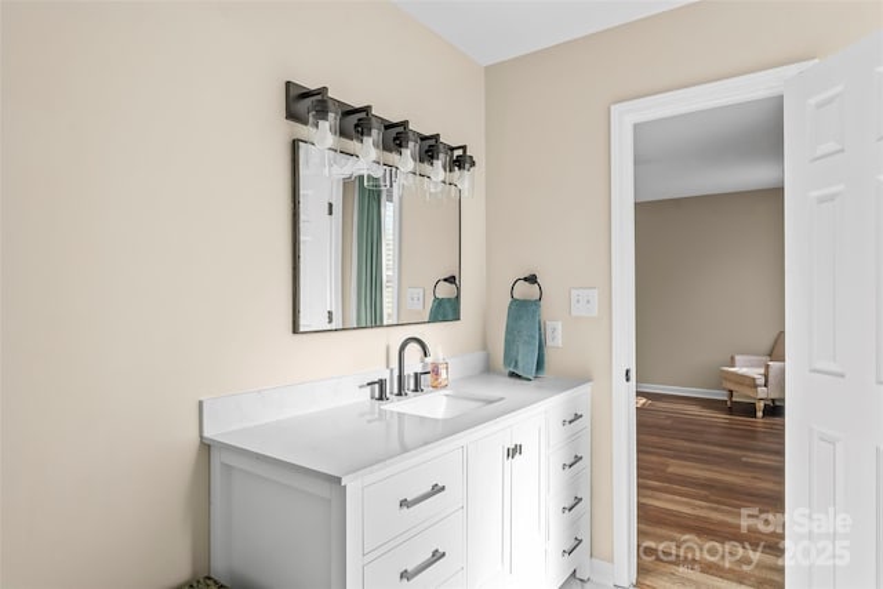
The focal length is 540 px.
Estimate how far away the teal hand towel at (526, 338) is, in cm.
247.9
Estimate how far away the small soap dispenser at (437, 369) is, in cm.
222.1
